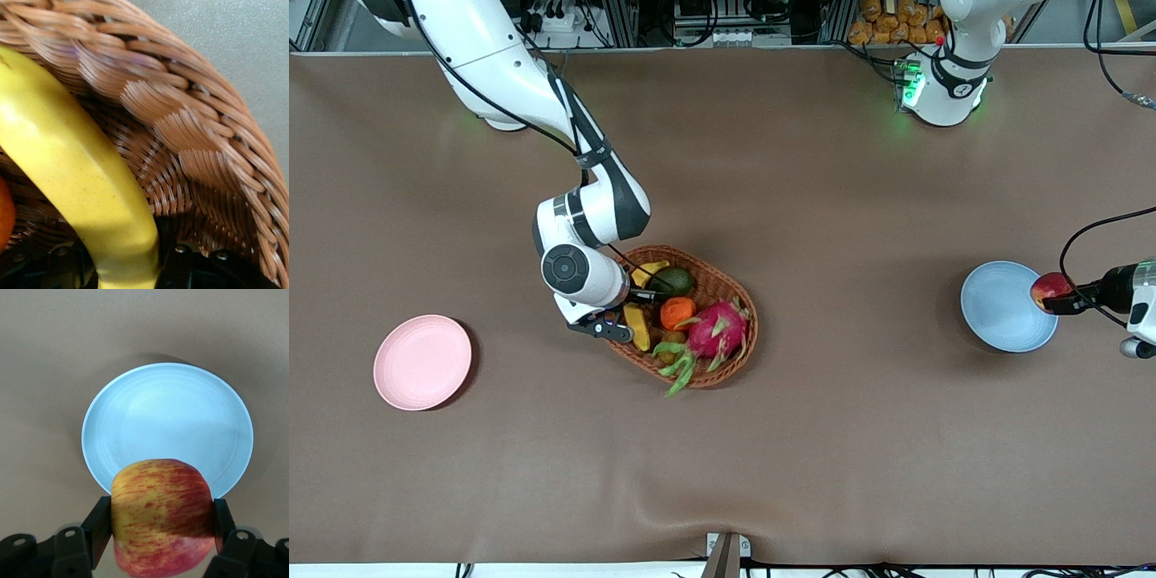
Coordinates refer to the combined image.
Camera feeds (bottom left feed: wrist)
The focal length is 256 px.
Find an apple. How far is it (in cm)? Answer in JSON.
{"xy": [162, 515], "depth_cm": 13.1}
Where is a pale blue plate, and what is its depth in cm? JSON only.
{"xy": [167, 420], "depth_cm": 30.8}
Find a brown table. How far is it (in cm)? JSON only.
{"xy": [32, 341], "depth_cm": 26.9}
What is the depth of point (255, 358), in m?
0.285
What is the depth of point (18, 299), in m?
0.253
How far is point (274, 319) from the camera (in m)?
0.269
